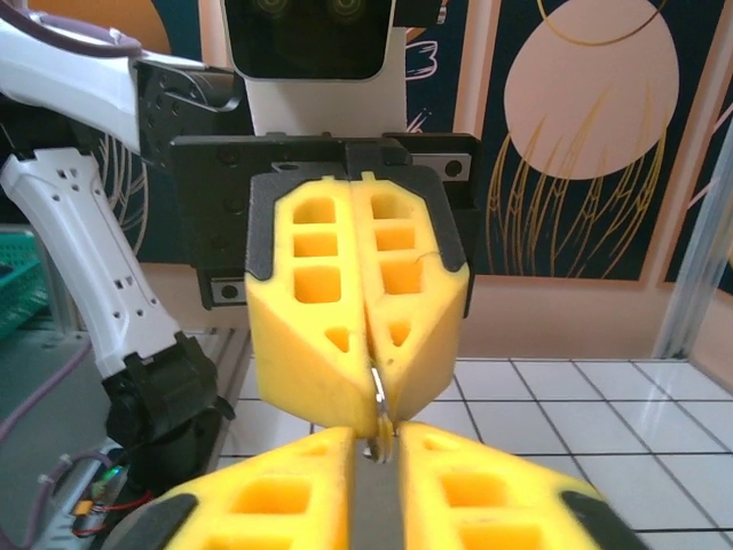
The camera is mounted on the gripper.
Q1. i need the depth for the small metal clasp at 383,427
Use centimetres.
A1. Somewhere near 8.7 centimetres.

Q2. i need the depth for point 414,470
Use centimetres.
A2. Somewhere near 7.1 centimetres.

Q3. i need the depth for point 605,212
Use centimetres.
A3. Somewhere near 71.2 centimetres.

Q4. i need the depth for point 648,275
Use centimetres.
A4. Somewhere near 75.7 centimetres.

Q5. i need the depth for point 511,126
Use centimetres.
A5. Somewhere near 65.5 centimetres.

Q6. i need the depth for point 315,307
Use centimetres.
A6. Somewhere near 9.4 centimetres.

